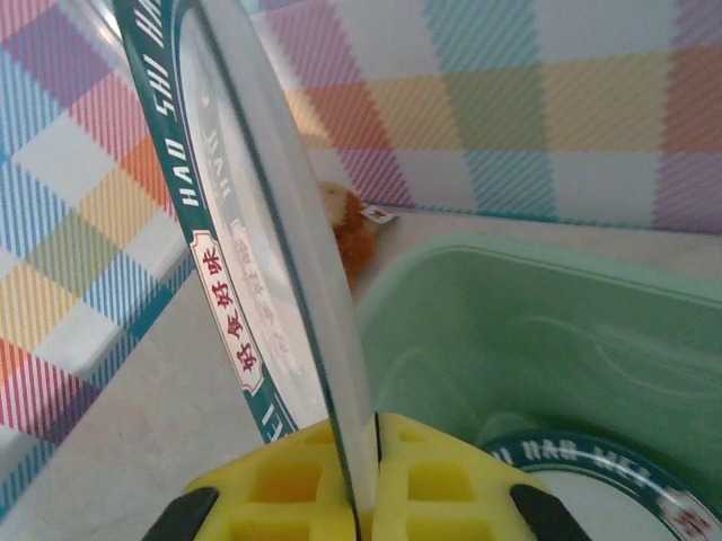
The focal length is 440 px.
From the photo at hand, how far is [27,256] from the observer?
54.7cm

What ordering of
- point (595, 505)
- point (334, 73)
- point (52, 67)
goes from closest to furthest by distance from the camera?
1. point (595, 505)
2. point (334, 73)
3. point (52, 67)

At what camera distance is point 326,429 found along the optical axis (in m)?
0.082

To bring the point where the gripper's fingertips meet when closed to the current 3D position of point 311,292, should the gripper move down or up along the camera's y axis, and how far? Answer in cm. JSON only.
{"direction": "up", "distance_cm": 3.2}

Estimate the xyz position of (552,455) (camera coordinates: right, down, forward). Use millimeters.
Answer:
(127, 119, 283)

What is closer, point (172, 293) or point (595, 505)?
point (595, 505)

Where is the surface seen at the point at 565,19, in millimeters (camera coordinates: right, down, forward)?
(151, -182, 317)

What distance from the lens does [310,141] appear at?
0.578 metres

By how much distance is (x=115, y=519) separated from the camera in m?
0.448

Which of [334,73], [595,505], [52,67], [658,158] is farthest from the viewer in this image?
[52,67]

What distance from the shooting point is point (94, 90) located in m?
0.575

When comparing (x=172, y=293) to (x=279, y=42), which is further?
(x=172, y=293)

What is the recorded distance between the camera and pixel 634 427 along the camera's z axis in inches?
10.26

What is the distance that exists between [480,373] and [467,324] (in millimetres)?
56

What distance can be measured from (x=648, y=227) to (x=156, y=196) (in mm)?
636

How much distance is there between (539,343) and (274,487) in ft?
0.715

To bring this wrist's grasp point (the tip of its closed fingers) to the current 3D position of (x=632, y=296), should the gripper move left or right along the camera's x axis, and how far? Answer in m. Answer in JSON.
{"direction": "right", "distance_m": 0.116}

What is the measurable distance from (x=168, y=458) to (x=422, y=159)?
428 mm

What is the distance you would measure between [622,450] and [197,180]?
0.281 metres

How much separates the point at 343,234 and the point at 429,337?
0.828ft

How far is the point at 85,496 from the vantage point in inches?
19.03

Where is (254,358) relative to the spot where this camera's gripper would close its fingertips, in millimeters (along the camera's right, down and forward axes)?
(-43, 1, 89)

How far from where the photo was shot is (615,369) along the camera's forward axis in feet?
0.752

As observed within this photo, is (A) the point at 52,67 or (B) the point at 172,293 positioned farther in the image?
(B) the point at 172,293

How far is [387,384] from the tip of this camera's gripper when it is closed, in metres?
0.159

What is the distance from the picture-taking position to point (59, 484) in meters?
0.509

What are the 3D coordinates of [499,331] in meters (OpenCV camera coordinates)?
(0.086, 0.036, 0.265)
